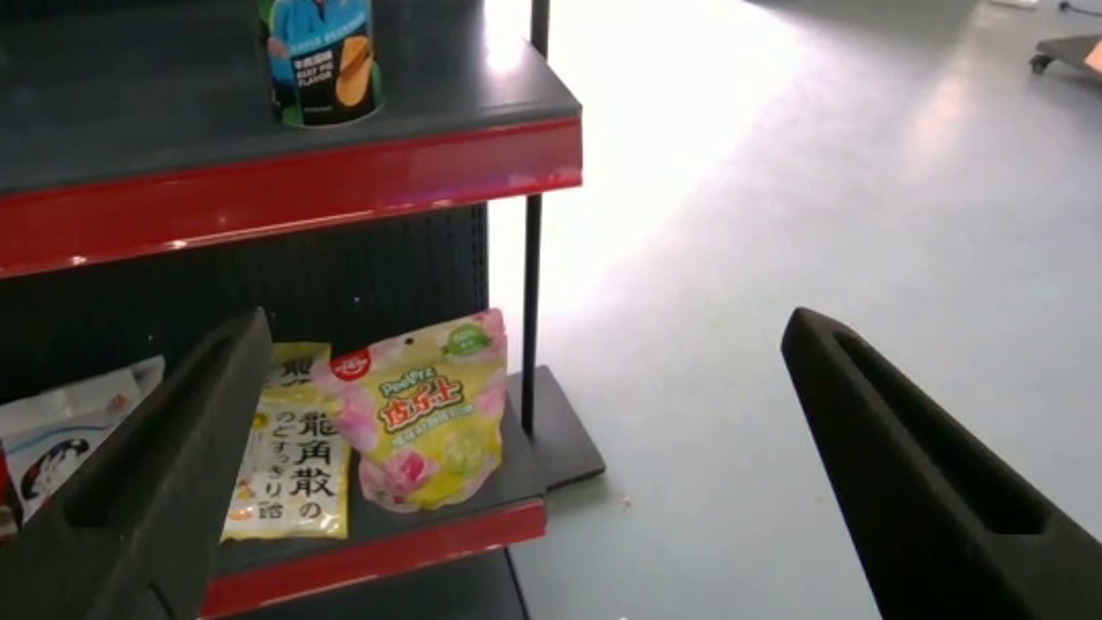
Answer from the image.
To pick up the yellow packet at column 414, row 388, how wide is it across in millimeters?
154 mm.
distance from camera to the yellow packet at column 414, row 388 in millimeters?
621 mm.
